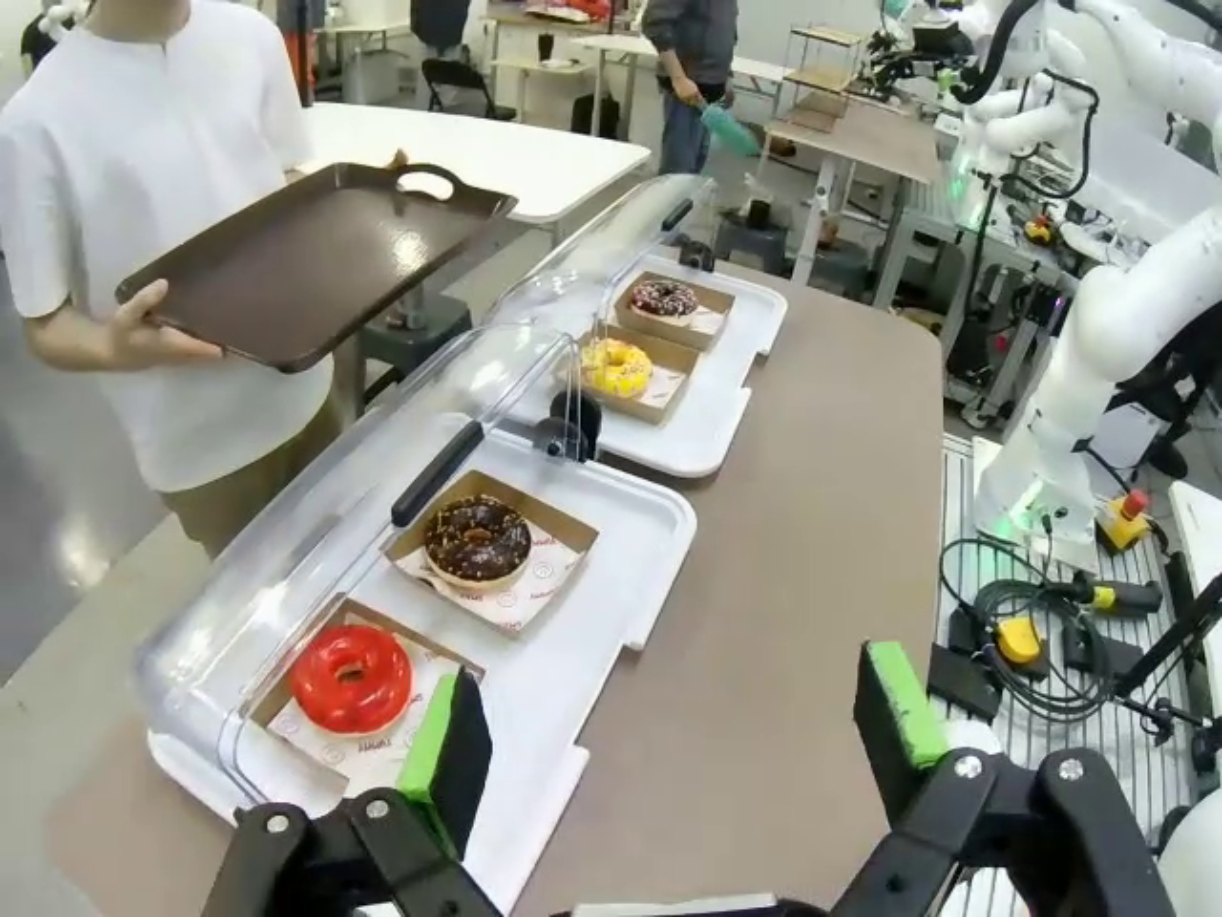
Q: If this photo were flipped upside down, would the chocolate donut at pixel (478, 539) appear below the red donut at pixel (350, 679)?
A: yes
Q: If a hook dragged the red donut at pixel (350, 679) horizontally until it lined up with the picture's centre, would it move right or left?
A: right
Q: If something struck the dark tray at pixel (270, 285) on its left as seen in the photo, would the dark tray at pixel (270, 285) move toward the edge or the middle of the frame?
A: the middle
